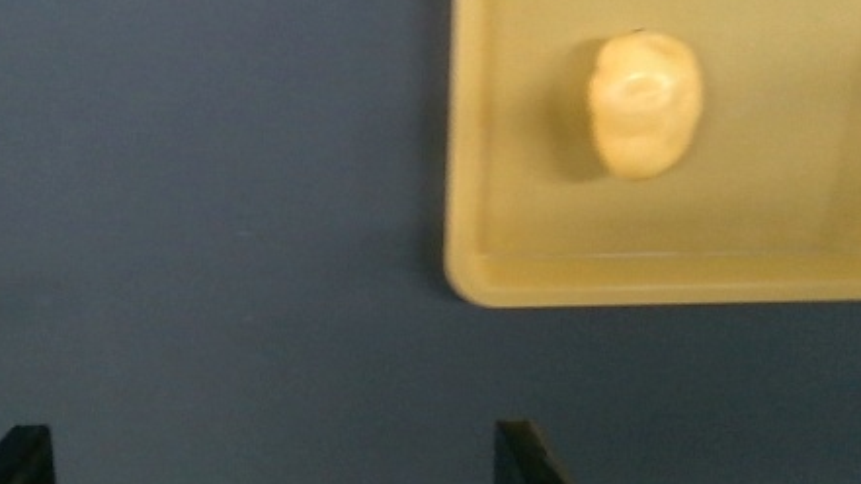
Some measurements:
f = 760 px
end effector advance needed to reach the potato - 30 centimeters
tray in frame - yes
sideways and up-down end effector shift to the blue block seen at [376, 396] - blue block not found
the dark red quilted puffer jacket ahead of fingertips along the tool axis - no dark red quilted puffer jacket in this image
